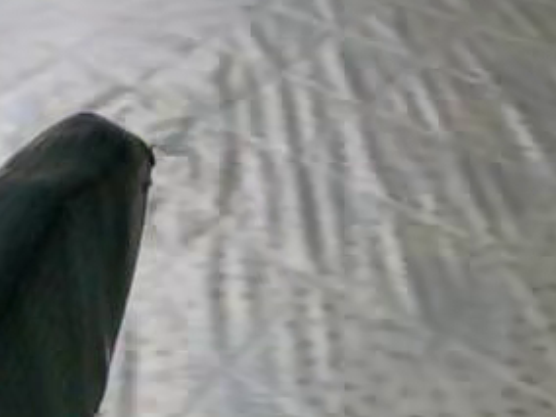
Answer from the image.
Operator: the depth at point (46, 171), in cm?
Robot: 8.0 cm.
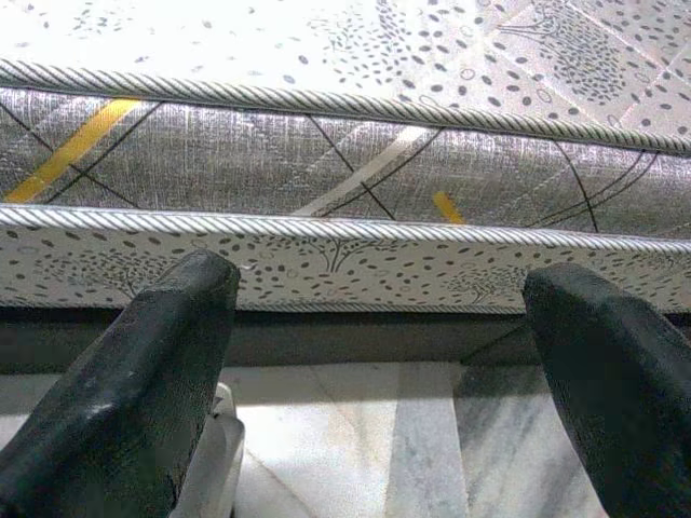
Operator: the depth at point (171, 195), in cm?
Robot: 23.9 cm.
